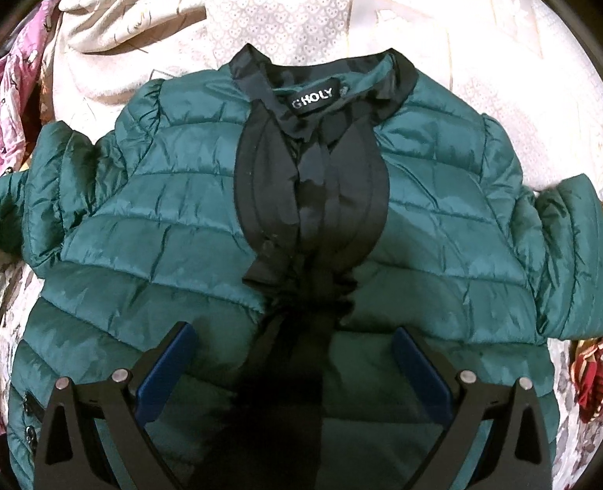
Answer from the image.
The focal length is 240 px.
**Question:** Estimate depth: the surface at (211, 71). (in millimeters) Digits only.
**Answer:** 182

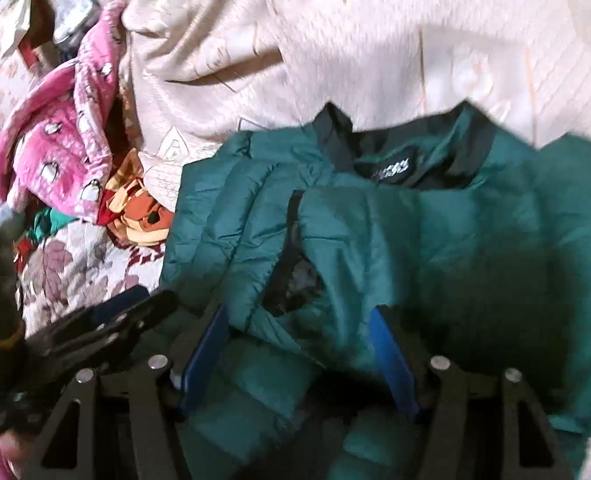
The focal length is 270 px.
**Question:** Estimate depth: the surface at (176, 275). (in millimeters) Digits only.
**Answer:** 264

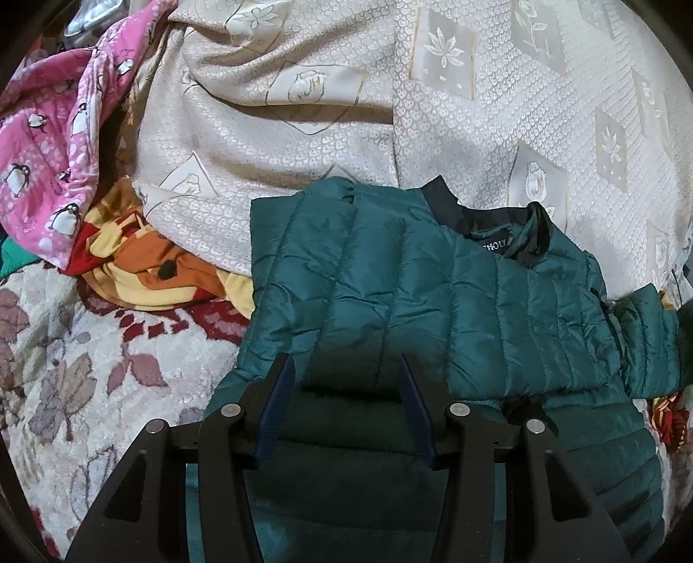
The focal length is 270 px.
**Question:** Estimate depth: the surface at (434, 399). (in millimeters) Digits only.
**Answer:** 84

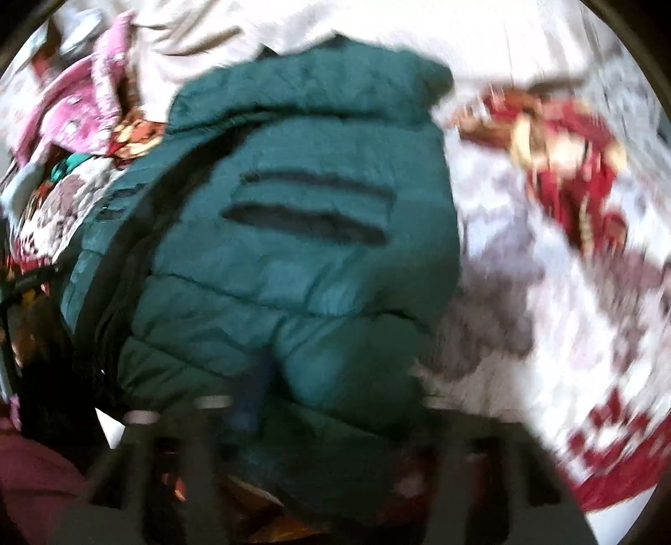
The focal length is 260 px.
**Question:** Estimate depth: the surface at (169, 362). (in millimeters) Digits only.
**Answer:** 124

